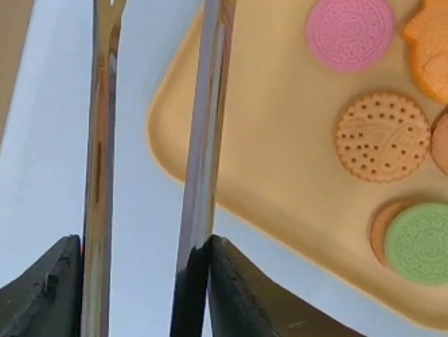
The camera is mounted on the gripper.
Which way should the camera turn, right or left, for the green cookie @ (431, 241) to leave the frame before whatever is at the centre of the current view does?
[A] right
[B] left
[B]
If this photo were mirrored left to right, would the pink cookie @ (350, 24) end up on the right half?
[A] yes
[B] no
[B]
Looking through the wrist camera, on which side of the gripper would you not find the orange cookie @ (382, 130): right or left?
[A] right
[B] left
[B]
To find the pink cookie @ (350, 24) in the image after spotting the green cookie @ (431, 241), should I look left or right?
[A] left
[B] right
[A]
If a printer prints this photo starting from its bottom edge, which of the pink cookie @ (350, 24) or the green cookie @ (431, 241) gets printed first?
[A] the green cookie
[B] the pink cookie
[A]
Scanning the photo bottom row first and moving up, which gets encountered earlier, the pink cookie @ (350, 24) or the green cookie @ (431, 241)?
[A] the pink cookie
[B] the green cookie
[B]
